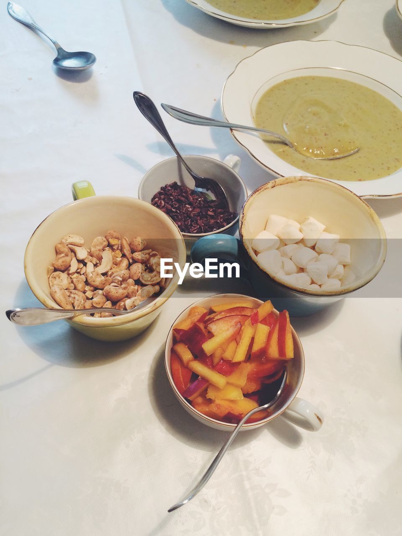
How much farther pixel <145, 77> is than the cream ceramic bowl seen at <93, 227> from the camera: 7 inches.
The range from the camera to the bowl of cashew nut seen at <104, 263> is 16 inches.
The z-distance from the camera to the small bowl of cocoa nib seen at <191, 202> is 17 inches.
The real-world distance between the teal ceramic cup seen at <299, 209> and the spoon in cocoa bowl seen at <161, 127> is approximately 6 inches.
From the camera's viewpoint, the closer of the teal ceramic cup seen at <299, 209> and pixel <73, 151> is the teal ceramic cup seen at <299, 209>.
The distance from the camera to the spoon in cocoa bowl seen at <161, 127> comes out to 18 inches.
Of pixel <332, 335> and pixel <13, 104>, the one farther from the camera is pixel <13, 104>.
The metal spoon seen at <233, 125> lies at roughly 18 inches from the camera.
